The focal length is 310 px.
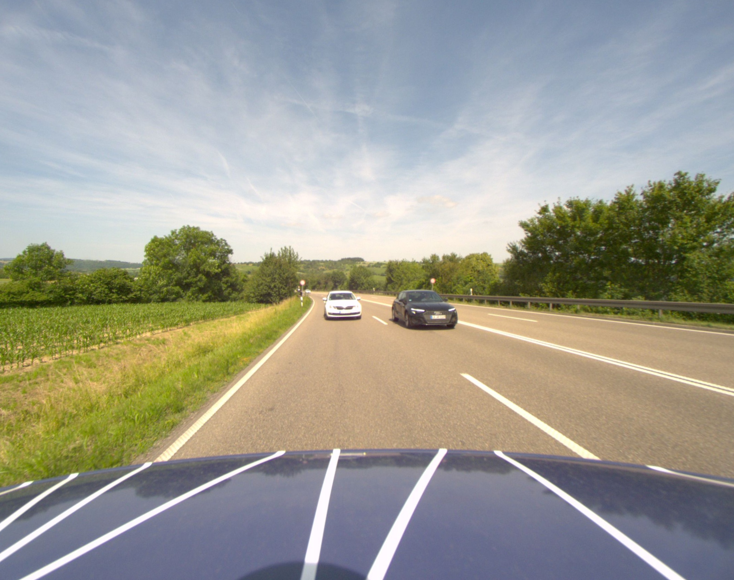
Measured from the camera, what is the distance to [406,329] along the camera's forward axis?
12.3 m

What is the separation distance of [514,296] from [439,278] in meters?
19.0

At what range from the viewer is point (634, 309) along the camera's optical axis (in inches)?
556

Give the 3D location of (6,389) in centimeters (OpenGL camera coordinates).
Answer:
(-911, -252, -703)

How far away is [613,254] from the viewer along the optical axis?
65.3 ft

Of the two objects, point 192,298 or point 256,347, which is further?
point 192,298

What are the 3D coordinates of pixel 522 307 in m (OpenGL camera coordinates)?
(11.46, -1.34, -24.84)

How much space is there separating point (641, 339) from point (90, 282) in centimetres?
4242

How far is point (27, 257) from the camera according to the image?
82.9 ft

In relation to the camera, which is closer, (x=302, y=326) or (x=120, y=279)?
(x=302, y=326)

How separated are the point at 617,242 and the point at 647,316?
531 centimetres

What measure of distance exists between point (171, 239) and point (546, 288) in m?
43.9

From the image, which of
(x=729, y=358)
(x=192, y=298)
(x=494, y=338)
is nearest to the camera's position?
(x=729, y=358)

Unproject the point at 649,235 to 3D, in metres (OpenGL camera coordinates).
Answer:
(14.87, 2.85, -18.36)

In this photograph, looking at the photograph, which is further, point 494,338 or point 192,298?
point 192,298

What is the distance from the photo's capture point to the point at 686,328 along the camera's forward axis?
468 inches

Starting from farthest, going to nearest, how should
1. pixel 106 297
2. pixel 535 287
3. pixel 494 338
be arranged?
pixel 106 297 > pixel 535 287 > pixel 494 338

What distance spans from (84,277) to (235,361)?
3401cm

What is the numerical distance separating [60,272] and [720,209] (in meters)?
45.9

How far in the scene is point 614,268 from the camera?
778 inches

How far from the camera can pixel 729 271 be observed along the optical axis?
1424 cm

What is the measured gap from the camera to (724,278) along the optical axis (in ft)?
46.6

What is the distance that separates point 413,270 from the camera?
197 feet
